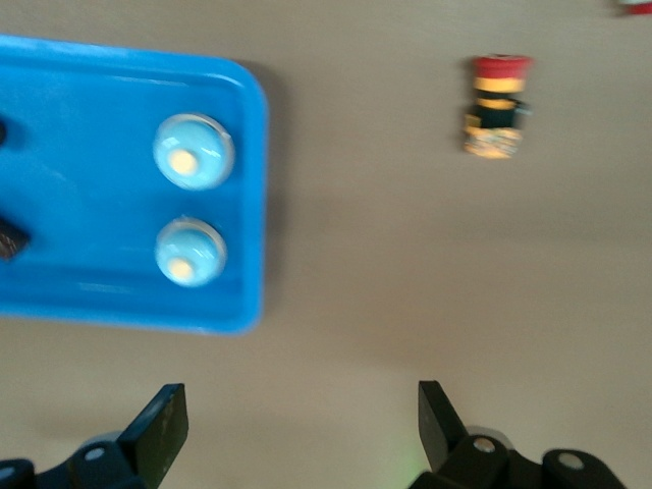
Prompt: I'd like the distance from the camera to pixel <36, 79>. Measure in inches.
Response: 13.0 in

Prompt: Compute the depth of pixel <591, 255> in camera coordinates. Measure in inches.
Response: 15.8 in

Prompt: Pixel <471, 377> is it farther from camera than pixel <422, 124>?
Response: yep

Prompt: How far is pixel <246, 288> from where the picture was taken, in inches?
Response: 15.4 in

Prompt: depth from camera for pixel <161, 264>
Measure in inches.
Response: 14.5 in

